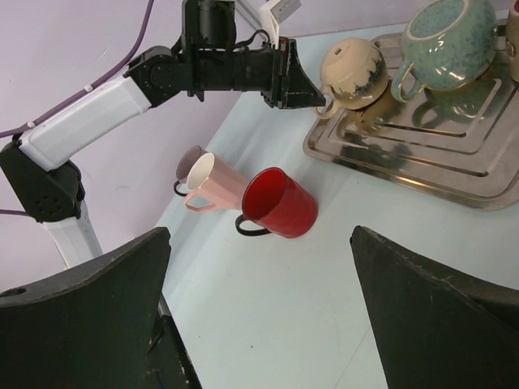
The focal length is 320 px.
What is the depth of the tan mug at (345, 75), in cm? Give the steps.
Real size ≈ 10.7 cm
Endpoints: (336, 43), (356, 108)
Apparent size = √((356 - 336)² + (108 - 43)²) = 68 px
Depth = focal length × real size / apparent size = 320 × 10.7 / 68 = 50.4 cm
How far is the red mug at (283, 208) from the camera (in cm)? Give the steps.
Real size ≈ 11.7 cm
Endpoints: (243, 196), (315, 218)
Apparent size = √((315 - 243)² + (218 - 196)²) = 75 px
Depth = focal length × real size / apparent size = 320 × 11.7 / 75 = 49.9 cm
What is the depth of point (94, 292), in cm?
8.3
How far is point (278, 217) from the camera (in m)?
0.453
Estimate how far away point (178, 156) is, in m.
0.938
